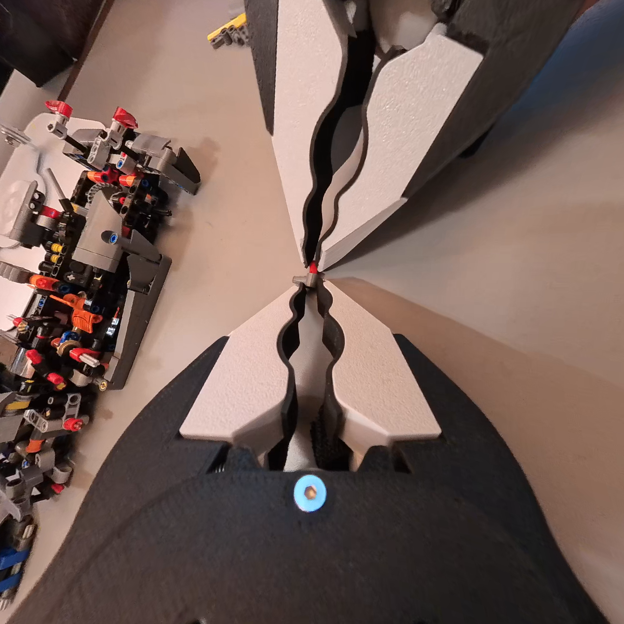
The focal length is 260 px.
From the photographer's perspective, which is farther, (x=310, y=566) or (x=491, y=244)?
(x=491, y=244)

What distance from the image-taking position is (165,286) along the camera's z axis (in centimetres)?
19.5

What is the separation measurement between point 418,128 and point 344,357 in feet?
0.25

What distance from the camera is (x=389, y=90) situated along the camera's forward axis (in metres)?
0.08

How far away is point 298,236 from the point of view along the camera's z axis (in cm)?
13.3

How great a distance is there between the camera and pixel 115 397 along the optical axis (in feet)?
0.62

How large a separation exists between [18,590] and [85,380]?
161 mm

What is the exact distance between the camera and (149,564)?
0.04m

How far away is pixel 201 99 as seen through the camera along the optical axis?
0.22m

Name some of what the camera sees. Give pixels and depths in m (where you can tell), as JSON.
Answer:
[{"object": "half-built lego model", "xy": [87, 256], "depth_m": 0.158}, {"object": "small grey connector", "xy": [306, 279]}, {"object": "table", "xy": [489, 270], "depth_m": 0.126}, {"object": "white sheet", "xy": [20, 175], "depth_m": 0.289}]

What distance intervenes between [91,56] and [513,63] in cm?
44.6

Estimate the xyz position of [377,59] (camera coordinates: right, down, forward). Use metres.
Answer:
(0.037, -0.142, 0.147)

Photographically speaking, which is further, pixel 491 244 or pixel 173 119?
pixel 173 119

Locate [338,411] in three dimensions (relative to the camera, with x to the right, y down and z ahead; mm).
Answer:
(7, 26, 69)

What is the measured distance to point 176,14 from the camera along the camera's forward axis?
0.26 m

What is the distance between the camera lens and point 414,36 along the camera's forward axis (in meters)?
0.09

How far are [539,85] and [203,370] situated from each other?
208 millimetres
